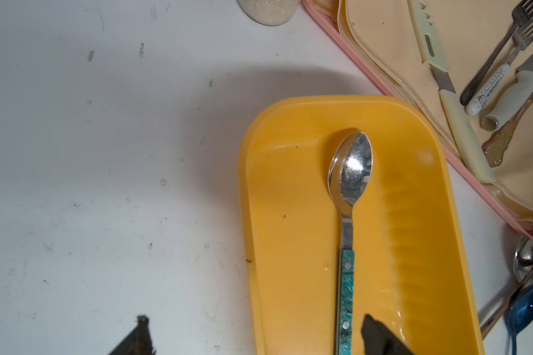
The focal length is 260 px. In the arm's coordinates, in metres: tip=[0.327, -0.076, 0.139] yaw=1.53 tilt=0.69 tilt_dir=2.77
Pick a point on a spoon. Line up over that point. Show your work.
Spoon: pixel (349, 173)
Going straight down, the gripper lands at: (216, 275)
Gap right in the image ~ 0.113 m
Gap up in the image ~ 0.081 m
Image right, in the arm's axes = (cos(yaw), sin(yaw)) = (cos(1.53), sin(1.53)) = (0.041, 0.999)
Image up, in the arm's axes = (-sin(yaw), cos(yaw)) = (-0.999, 0.041)
Move = gap right * image right + gap up * image up = 0.113 * (0.041, 0.999) + 0.081 * (-0.999, 0.041) = (-0.076, 0.116) m
Goal = tip + move = (0.327, -0.076) + (-0.076, 0.116) = (0.251, 0.040) m
Distance to move = sqrt((-0.076)**2 + 0.116**2) = 0.139 m
Already lined up (within 0.02 m)? 0.139 >= 0.02, so no
